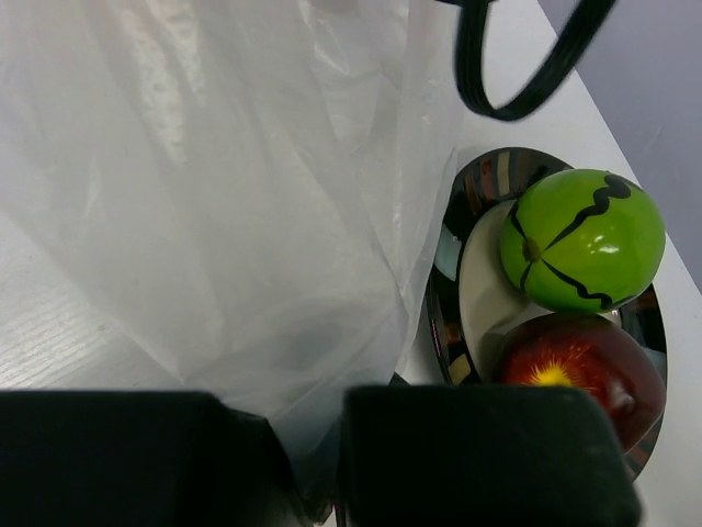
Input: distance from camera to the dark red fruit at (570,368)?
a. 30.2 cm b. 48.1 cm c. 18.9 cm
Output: c. 18.9 cm
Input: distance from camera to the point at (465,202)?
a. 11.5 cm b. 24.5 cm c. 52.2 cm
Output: b. 24.5 cm
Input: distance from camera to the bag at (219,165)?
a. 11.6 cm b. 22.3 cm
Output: b. 22.3 cm
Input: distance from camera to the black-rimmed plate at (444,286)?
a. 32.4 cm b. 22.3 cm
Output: b. 22.3 cm
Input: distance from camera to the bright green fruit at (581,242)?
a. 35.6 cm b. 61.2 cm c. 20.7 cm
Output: c. 20.7 cm
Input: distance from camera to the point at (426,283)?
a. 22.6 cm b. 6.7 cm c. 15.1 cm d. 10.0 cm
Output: a. 22.6 cm
